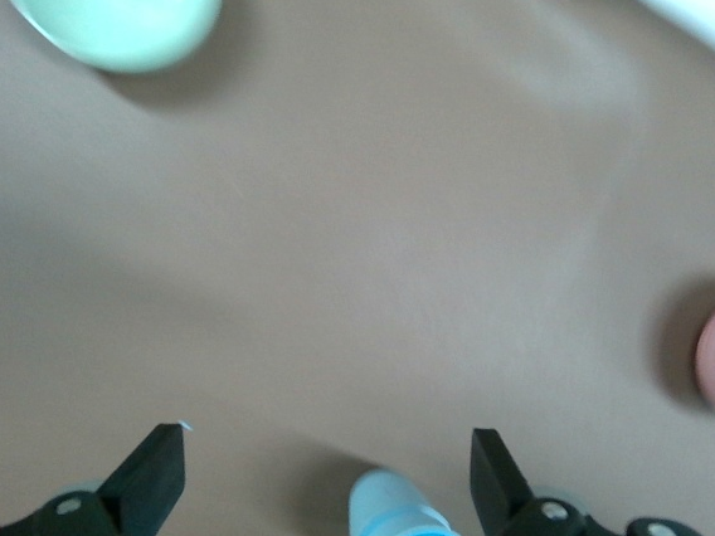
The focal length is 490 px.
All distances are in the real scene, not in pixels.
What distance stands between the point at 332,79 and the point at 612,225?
0.905ft

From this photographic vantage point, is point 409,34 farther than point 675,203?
No

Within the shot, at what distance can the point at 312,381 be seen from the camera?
399mm

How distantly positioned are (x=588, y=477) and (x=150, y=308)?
40.7 cm

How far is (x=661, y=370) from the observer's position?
0.445 m

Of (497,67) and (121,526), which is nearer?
(121,526)

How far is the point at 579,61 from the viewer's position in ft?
1.390

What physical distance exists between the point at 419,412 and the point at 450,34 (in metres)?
0.318

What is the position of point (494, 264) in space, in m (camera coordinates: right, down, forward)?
(0.117, -0.003, 0.418)

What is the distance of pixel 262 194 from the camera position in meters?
0.388

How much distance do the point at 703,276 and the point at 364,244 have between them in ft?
1.051

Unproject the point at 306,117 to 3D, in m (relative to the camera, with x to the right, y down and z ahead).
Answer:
(-0.041, -0.120, 0.391)

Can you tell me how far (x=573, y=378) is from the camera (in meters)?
0.433

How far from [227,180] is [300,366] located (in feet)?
0.524

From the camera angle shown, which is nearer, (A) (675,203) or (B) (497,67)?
(B) (497,67)

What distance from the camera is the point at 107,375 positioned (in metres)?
0.375

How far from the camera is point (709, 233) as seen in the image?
1.470ft

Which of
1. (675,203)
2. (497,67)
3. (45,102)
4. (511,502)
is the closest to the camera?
(511,502)

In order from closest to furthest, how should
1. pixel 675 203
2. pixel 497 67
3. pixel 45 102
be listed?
pixel 45 102, pixel 497 67, pixel 675 203

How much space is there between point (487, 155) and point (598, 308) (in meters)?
0.170

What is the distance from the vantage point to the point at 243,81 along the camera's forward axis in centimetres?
38.2

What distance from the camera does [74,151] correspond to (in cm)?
36.6

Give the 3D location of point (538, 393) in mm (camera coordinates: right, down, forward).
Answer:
(159, 111, 428)
